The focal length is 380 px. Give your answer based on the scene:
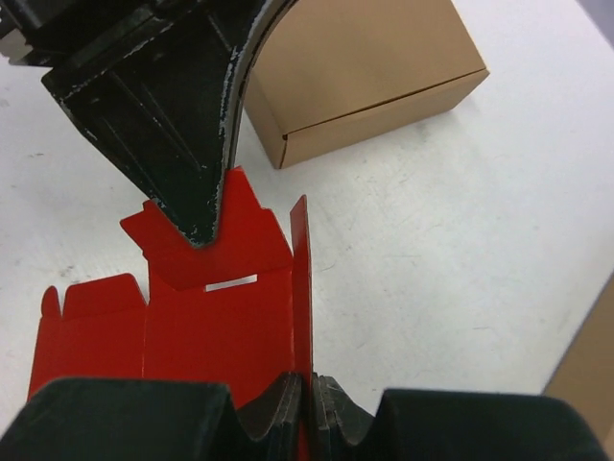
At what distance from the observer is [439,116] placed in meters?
0.352

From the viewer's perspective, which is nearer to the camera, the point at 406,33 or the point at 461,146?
the point at 406,33

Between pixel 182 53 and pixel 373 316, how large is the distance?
0.788 ft

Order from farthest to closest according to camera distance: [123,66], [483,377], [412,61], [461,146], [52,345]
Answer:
[461,146], [483,377], [412,61], [52,345], [123,66]

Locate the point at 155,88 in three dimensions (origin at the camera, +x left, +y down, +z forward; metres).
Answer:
(0.053, -0.050, 0.133)

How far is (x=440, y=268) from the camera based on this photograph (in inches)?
12.66

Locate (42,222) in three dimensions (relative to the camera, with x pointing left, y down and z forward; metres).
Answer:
(0.198, -0.005, 0.282)

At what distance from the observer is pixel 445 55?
0.949 feet

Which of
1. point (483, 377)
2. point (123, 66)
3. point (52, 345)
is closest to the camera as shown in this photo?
point (123, 66)

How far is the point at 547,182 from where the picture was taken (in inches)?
13.94

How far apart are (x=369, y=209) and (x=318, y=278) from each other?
7.4 centimetres

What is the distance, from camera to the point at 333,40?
0.910 ft

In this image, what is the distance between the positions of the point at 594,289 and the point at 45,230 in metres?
0.465

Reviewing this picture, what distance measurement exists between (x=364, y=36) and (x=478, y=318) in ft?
0.803

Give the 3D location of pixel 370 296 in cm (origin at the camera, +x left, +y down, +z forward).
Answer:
(-5.3, 5.5, 30.8)

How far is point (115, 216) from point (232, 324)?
0.177 m

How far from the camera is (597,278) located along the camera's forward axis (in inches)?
13.47

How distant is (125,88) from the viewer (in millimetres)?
131

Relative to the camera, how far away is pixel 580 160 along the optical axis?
0.365 m

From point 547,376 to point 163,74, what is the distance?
362mm

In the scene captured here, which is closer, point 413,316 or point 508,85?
point 413,316

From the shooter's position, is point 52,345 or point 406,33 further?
point 406,33

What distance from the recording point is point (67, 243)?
28.1cm
